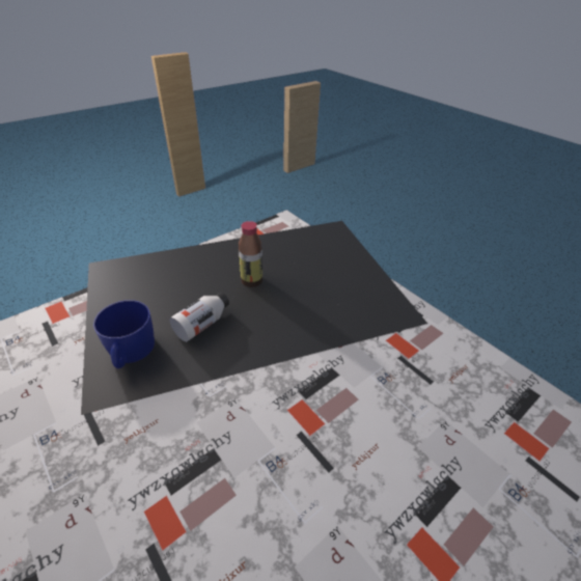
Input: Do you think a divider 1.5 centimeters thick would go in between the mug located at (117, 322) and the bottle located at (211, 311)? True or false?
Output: True.
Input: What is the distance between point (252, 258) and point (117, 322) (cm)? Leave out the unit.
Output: 27.4
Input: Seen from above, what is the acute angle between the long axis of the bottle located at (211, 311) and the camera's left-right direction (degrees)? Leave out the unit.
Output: 50
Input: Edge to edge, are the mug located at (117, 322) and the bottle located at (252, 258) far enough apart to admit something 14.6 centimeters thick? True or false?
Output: True.
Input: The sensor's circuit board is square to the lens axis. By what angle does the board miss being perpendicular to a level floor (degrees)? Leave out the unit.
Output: 42
